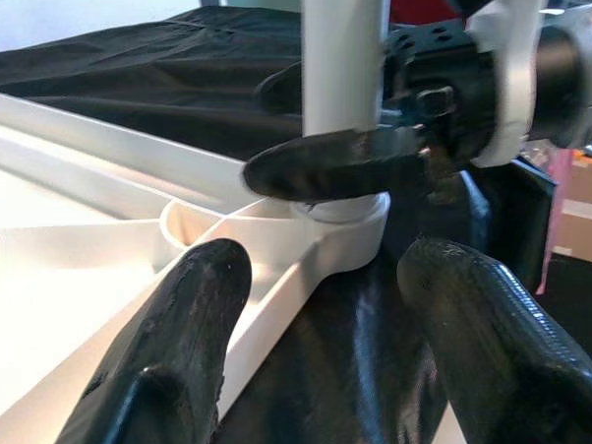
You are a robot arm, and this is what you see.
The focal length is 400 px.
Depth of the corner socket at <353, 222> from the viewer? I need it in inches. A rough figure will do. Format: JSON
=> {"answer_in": 8}
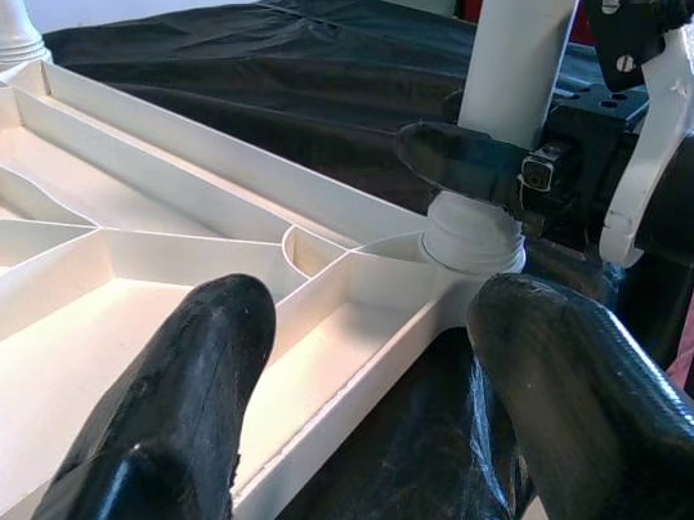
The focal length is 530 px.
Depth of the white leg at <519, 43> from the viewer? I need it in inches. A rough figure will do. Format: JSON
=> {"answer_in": 8}
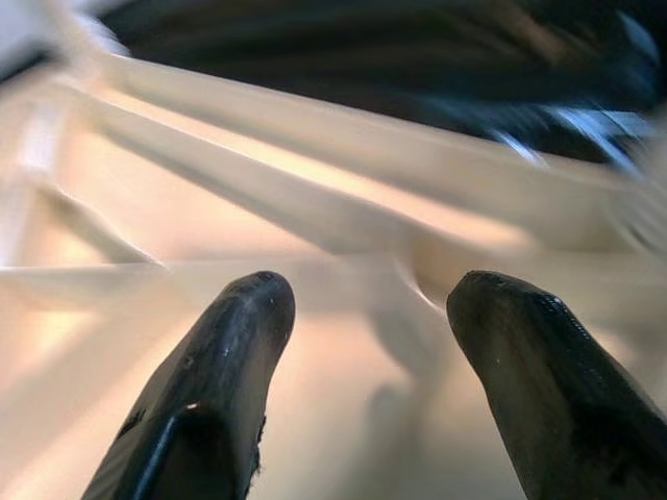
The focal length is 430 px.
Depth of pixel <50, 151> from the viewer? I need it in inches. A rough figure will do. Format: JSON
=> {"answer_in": 10}
